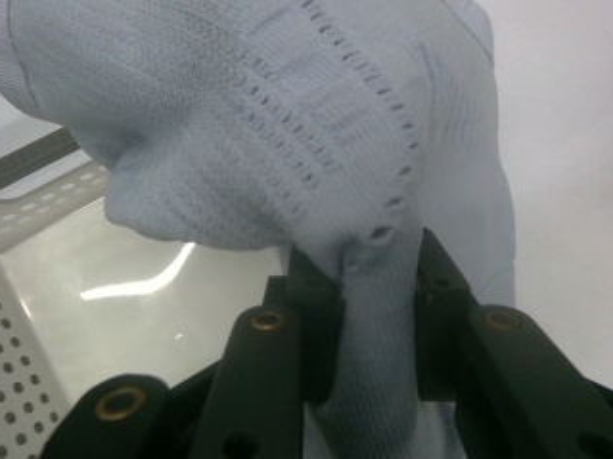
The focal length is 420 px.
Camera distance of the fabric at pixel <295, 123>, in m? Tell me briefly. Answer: In this image, the depth of the fabric at pixel <295, 123> is roughly 0.082m.
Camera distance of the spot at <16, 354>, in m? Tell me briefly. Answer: In this image, the depth of the spot at <16, 354> is roughly 0.291m.
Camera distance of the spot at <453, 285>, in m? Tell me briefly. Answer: In this image, the depth of the spot at <453, 285> is roughly 0.078m.
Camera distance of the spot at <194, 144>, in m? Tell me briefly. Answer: In this image, the depth of the spot at <194, 144> is roughly 0.089m.
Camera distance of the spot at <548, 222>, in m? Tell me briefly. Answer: In this image, the depth of the spot at <548, 222> is roughly 0.332m.
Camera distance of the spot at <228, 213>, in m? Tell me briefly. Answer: In this image, the depth of the spot at <228, 213> is roughly 0.090m.
